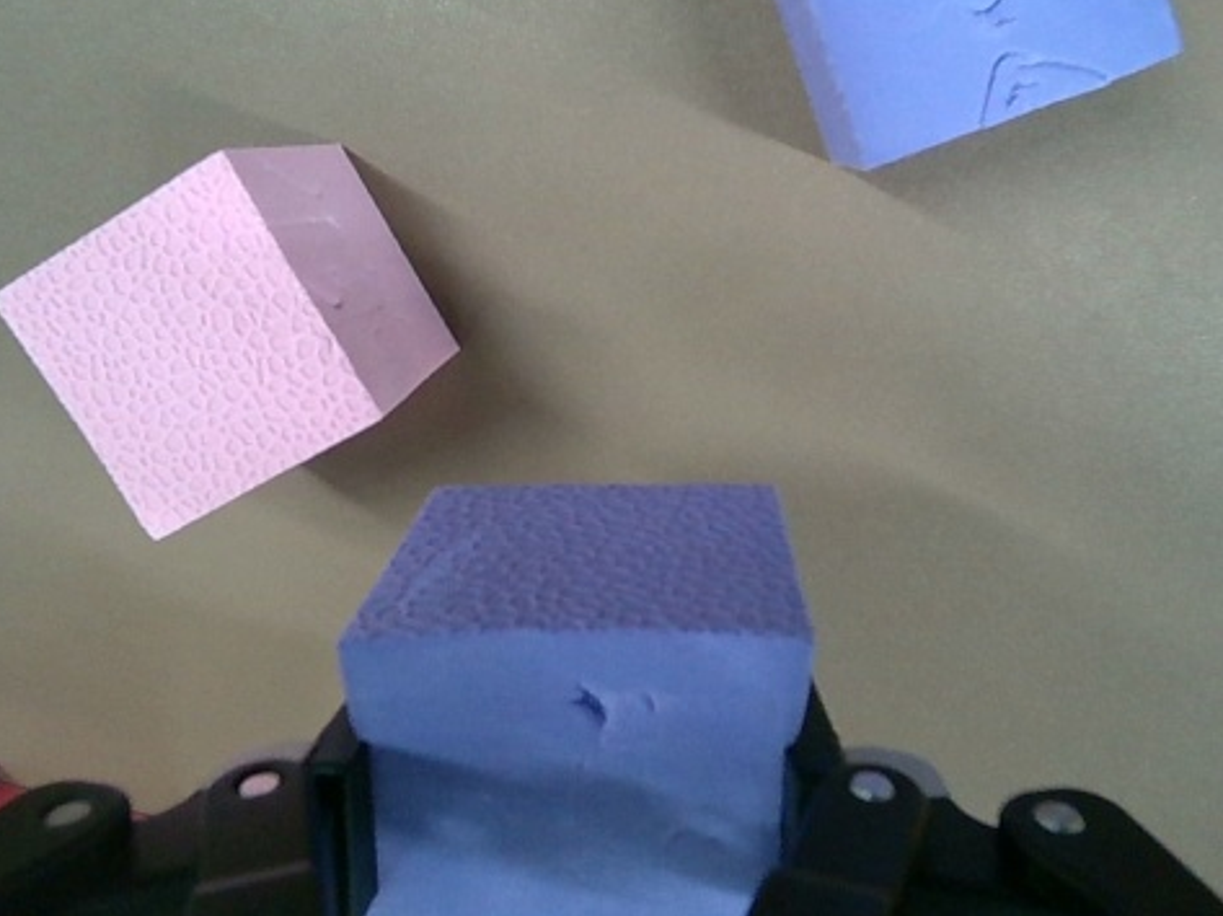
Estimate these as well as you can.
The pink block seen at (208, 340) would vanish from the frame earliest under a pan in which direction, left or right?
right

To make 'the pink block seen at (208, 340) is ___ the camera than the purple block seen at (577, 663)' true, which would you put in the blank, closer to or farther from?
farther from

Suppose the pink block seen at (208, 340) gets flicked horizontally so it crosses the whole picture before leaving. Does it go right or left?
right

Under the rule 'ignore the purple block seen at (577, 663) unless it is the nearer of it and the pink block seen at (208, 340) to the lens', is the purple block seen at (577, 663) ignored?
no

